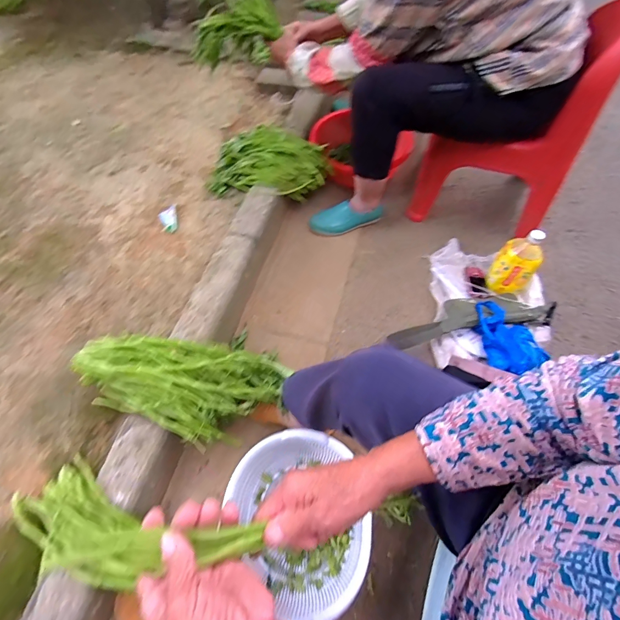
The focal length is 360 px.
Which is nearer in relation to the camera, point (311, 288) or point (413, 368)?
point (413, 368)

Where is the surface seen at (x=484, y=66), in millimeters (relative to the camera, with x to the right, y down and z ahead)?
(386, -538, 770)

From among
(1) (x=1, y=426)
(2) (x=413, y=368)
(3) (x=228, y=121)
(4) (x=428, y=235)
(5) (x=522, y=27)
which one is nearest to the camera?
(2) (x=413, y=368)

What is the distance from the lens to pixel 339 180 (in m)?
1.193

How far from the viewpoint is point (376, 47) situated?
0.799 m

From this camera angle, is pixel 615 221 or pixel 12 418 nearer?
pixel 12 418

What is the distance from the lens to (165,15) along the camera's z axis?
1829 millimetres

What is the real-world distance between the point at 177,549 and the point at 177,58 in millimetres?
1993

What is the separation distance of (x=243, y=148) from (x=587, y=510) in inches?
46.85

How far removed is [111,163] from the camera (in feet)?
4.379

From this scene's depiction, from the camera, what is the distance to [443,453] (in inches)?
12.37

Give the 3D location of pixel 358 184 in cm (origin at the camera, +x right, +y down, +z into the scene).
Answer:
(14.1, -36.3, 102.8)

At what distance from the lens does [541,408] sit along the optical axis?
0.298 m

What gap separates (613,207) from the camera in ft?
3.884

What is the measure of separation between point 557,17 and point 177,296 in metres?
1.081

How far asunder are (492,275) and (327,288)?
0.479m

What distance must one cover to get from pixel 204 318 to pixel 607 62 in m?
1.113

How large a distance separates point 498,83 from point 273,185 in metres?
0.649

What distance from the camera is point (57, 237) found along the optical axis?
3.587ft

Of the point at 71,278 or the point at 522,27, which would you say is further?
the point at 71,278

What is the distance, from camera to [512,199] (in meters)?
1.302

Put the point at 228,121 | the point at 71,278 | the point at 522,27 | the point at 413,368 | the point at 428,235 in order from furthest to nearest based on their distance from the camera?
1. the point at 228,121
2. the point at 428,235
3. the point at 71,278
4. the point at 522,27
5. the point at 413,368

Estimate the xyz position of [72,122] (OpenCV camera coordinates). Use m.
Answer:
(-0.927, -0.735, 1.453)
